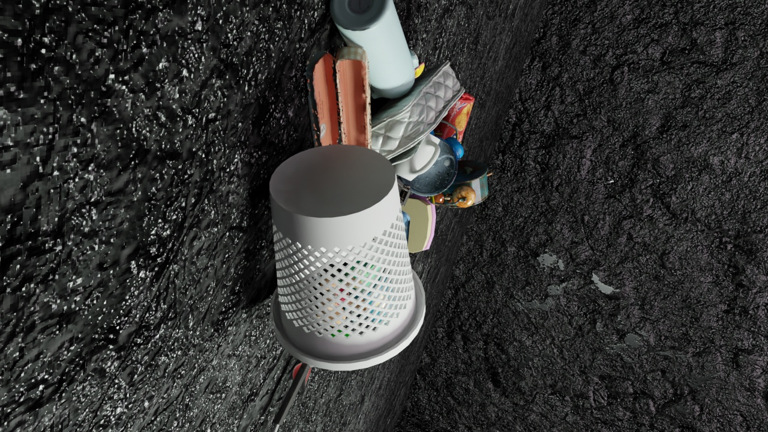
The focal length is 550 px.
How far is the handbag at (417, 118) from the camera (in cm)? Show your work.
Opposite edges: (454, 71), (374, 151)
True size ≈ 16.4 cm
Apparent size = sqrt((454 - 374)^2 + (151 - 71)^2) = 113 px
Distance = focal length * true size / apparent size = 550 * 16.4 / 113 = 79.8 cm
